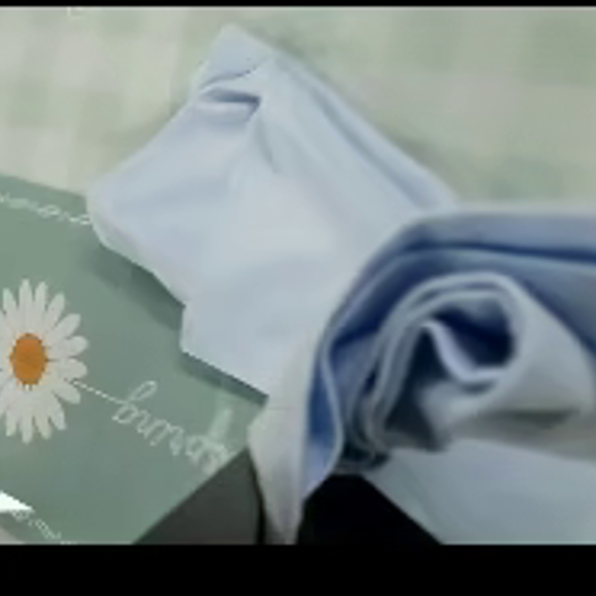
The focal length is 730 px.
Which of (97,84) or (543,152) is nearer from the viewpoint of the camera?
(543,152)

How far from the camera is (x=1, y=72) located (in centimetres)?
60.7

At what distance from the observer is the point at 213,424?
0.484m

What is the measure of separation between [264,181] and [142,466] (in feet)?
0.712

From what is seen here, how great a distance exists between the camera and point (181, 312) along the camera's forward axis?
0.502 m

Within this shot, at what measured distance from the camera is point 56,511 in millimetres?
545

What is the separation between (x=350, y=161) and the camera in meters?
0.431

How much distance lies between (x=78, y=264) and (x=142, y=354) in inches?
3.66

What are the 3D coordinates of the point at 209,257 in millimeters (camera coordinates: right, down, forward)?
(-56, -26, 470)

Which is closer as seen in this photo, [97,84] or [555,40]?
[555,40]

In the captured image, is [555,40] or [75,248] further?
[75,248]

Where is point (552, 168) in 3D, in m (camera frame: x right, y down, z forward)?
(0.133, -0.068, 0.391)

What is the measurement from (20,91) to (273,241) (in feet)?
0.954

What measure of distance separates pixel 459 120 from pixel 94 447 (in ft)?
1.111

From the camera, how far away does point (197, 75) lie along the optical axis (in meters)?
0.493

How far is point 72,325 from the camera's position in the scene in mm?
552

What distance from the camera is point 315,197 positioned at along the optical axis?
43.6cm

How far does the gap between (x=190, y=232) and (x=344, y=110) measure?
0.126m

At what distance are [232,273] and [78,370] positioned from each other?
0.548ft

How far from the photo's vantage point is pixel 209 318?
469 millimetres

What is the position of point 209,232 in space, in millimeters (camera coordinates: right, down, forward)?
(-57, -42, 473)
